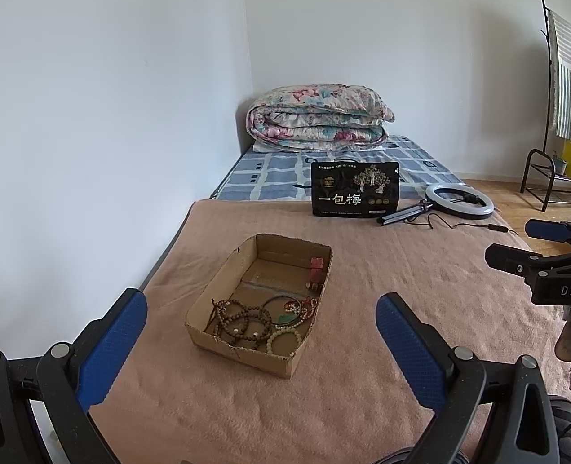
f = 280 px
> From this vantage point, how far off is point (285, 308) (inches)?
18.1
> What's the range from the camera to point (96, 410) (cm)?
26.8
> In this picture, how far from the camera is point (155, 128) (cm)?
55.6
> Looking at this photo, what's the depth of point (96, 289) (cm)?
38.6
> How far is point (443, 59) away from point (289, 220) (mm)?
1730
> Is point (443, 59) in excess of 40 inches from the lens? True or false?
true
